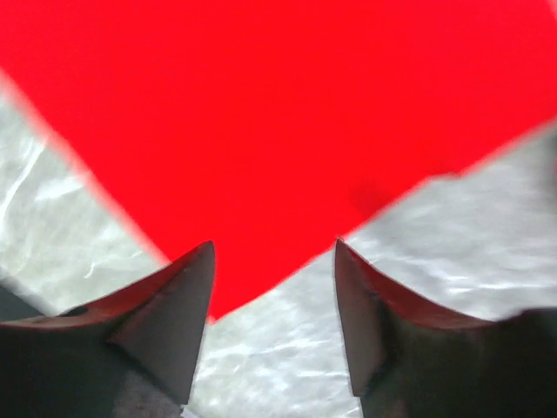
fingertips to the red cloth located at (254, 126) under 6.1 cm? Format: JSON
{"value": false}

